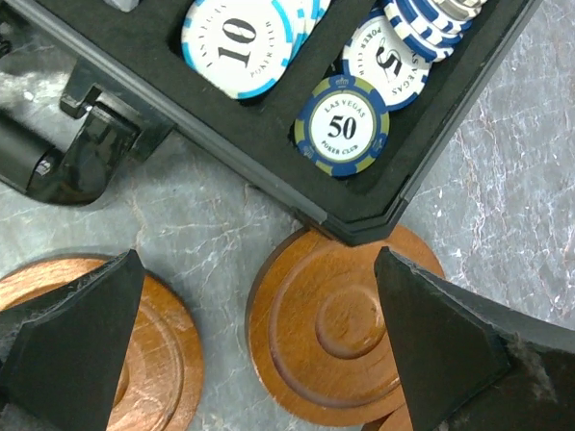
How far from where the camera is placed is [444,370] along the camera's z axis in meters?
0.098

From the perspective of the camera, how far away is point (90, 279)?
0.109 m

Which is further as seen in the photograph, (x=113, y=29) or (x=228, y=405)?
(x=228, y=405)

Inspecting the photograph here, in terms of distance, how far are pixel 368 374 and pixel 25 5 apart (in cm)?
21.5

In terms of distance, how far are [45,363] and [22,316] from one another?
1.2 centimetres

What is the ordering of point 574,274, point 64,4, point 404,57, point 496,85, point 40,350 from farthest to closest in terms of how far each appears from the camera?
point 574,274, point 496,85, point 404,57, point 64,4, point 40,350

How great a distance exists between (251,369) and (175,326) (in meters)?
0.049

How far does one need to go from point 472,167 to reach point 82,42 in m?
0.200

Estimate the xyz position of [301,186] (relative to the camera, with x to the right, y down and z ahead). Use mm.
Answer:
(5, -11, 153)

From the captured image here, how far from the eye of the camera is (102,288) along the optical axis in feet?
0.361

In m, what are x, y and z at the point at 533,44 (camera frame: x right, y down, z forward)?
(0.135, -0.095, 0.236)

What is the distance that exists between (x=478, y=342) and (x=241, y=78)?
0.379 feet

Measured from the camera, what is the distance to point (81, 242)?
0.180 metres

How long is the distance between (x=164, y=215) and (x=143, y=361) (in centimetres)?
6.7

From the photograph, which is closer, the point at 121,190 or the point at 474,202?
the point at 121,190

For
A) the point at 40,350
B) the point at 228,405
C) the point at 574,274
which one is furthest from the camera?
the point at 574,274

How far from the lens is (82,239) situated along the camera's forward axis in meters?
0.180

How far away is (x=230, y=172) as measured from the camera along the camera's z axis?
19.6 cm

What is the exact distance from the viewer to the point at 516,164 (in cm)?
24.2

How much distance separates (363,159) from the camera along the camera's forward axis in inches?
6.75

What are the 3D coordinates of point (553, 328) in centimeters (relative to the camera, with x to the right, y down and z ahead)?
(5.1, 2.2, 8.4)

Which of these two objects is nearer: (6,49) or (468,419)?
(468,419)

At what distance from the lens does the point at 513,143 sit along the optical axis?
240 millimetres
